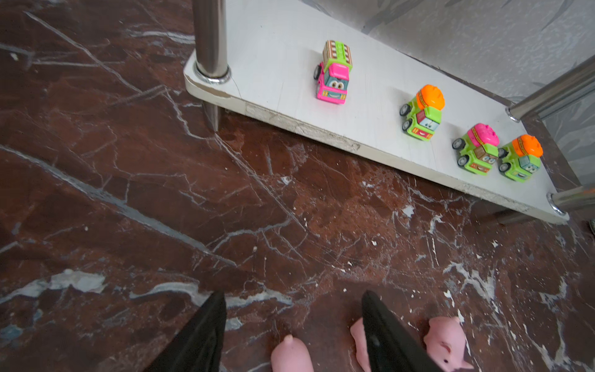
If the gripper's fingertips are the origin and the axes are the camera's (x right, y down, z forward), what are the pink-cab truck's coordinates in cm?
(3.4, -14.8, 10.0)
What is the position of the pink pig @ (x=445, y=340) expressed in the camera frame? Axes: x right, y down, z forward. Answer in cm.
(14.2, 13.8, 19.8)
